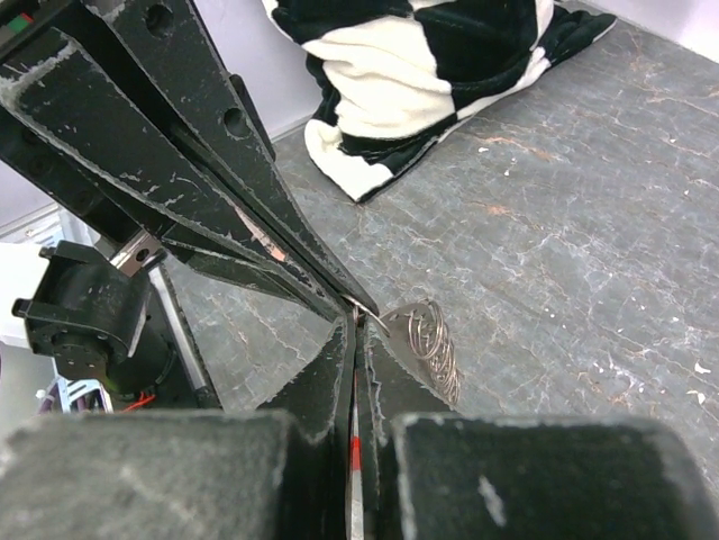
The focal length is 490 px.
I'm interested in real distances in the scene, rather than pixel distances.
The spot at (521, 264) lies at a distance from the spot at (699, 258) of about 15.8 centimeters.
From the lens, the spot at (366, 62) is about 50.4 centimeters away.
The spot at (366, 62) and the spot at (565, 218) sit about 26.0 centimeters from each other.
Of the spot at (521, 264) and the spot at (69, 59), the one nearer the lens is the spot at (69, 59).
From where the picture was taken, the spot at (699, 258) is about 44.2 centimeters away.
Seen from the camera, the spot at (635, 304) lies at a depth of 42.5 centimeters.
